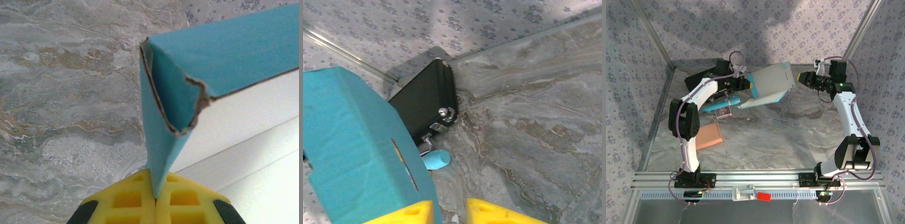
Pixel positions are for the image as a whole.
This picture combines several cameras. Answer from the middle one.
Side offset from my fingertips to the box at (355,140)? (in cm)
Looks like 5 centimetres left.

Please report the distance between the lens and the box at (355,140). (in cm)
Depth: 12 centimetres.

